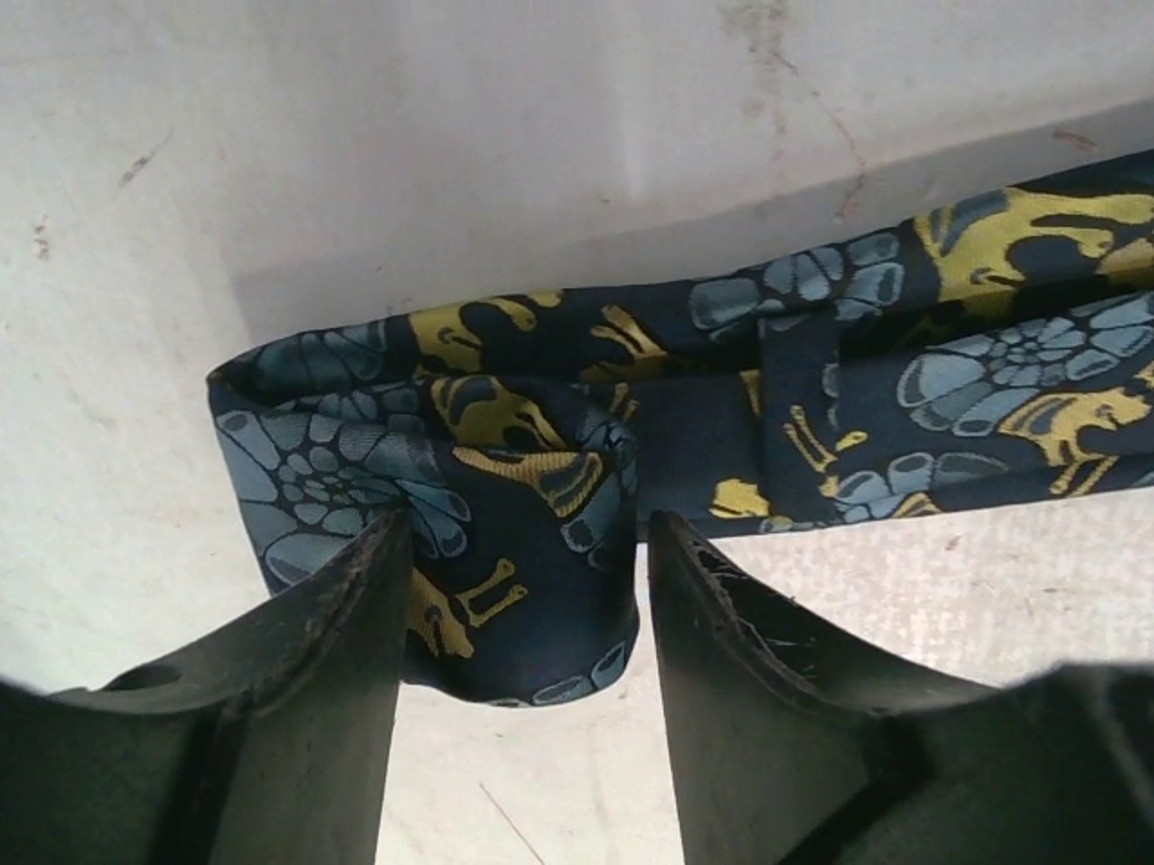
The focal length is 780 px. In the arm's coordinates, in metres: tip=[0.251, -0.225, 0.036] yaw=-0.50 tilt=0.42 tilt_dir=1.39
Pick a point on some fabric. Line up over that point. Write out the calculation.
Fabric: at (1037, 346)
Spot straight below the gripper: (533, 526)
Error right in the image ≈ 0.086 m
Error up in the image ≈ 0.037 m
Image right, in the arm's axes = (cos(yaw), sin(yaw)) = (cos(-0.50), sin(-0.50)) = (0.878, -0.479)
Image up, in the arm's axes = (-sin(yaw), cos(yaw)) = (0.479, 0.878)
Move = error right × image right + error up × image up = 0.086 × (0.878, -0.479) + 0.037 × (0.479, 0.878) = (0.093, -0.009) m
Goal = tip + move = (0.251, -0.225) + (0.093, -0.009) = (0.344, -0.234) m
Distance to move = √(0.093² + (-0.009)²) = 0.093 m
Lined up already (within 0.02 m)? 0.093 ≥ 0.02, so no
